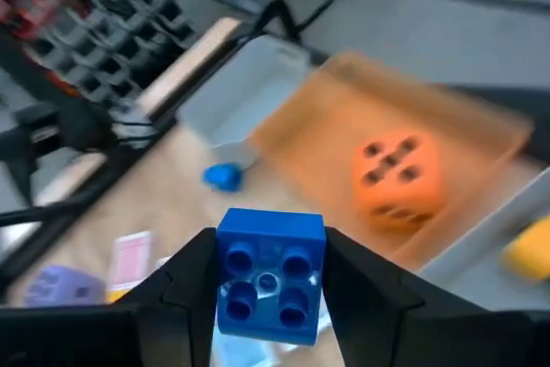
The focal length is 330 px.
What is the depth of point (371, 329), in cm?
7.0
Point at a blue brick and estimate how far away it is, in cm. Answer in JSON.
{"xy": [270, 241], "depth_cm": 9.2}
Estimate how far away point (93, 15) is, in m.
1.88
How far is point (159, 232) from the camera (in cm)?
54.3
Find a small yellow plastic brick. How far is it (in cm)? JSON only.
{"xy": [535, 251], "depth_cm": 25.9}
